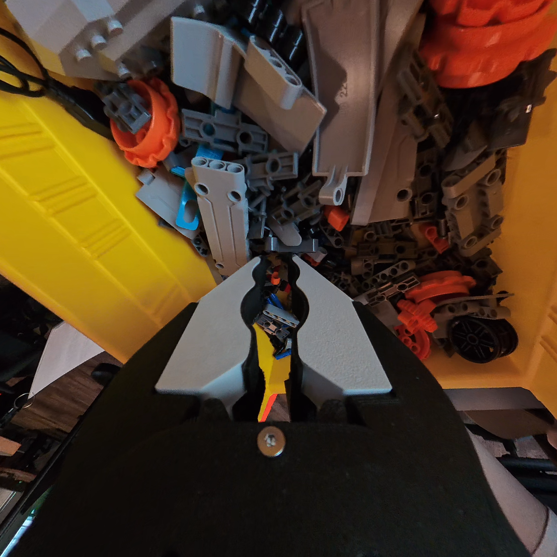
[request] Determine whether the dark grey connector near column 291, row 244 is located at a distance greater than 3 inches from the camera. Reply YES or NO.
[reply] YES
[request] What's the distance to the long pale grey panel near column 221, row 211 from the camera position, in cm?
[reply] 11.8
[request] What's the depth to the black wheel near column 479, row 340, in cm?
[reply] 15.4
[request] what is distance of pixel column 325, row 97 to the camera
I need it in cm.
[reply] 8.9
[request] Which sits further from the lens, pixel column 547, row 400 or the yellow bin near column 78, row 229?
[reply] pixel column 547, row 400
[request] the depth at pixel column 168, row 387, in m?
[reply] 0.065
